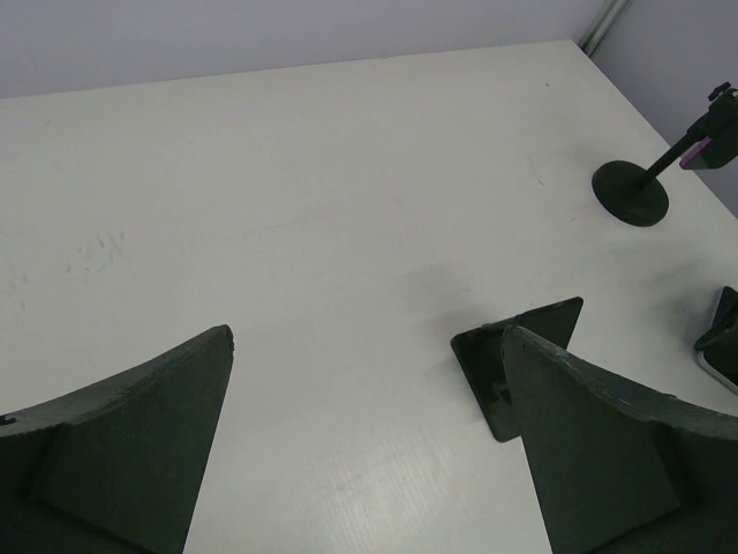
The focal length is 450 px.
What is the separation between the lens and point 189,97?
1.850 ft

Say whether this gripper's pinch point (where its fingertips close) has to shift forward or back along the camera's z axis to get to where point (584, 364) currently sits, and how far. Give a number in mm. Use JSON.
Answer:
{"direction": "back", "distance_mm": 41}

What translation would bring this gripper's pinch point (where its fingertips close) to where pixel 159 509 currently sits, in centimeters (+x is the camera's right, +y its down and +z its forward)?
(-4.6, 3.4, -4.8)

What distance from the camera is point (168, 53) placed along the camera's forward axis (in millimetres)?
548

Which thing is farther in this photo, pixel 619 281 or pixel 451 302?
pixel 619 281

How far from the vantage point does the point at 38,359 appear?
38.1cm

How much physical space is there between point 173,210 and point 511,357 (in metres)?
0.43

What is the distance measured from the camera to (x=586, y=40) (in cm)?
84.7

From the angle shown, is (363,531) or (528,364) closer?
(528,364)

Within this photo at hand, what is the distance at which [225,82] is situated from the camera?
1.940 ft

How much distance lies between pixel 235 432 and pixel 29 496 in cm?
34.5

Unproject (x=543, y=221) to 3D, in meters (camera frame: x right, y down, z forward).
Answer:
(0.225, -0.083, 0.590)

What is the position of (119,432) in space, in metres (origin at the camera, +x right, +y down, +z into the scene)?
(-0.048, 0.028, 0.085)

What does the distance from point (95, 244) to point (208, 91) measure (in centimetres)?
25.4

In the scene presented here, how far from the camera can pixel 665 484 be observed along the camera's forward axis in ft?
0.22

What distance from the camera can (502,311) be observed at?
1.664 feet

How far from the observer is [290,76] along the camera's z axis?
62.3 cm

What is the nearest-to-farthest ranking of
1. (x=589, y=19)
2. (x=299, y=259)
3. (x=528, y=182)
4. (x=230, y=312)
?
(x=230, y=312) < (x=299, y=259) < (x=528, y=182) < (x=589, y=19)

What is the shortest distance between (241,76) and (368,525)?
0.56 metres

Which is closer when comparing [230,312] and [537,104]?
[230,312]

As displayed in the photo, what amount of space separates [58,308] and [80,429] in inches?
15.98

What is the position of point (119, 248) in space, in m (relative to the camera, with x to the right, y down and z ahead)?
(-0.251, -0.035, 0.445)

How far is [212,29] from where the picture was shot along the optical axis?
0.55 metres

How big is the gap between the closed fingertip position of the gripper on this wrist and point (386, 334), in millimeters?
316

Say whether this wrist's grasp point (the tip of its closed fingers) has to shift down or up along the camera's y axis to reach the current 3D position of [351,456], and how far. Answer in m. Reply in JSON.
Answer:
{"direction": "down", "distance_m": 0.135}

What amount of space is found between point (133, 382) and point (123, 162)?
48.4 cm

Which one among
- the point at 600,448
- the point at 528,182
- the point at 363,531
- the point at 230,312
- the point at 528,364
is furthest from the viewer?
the point at 528,182
